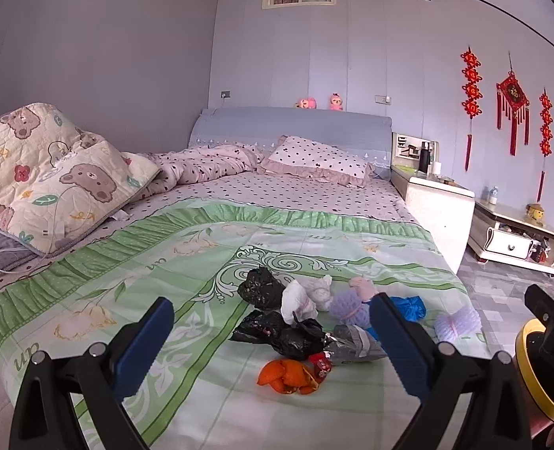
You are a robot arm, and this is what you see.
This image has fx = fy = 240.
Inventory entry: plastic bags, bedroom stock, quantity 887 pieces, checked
Work out how far the polka-dot pillow seen at 317,158 is from the spot at pixel 347,287. Tell me briefly. -> Roughly 1.416 m.
depth of the green bedspread seen at 111,301
Tell me briefly. -> About 0.340 m from the camera.
Find the depth of the spot at pixel 235,188. Tell me briefly. -> Its depth is about 1.218 m.
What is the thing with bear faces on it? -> A pillow or folded quilt
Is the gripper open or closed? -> The gripper is open.
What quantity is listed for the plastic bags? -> The listed quantity is 887 pieces.
If I'm looking through this camera, how far away is the small red wrapper seen at 320,365? Tell me briefly. -> Close to 0.249 m.
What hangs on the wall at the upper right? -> Red hanging decorations with tassels are on the wall there.
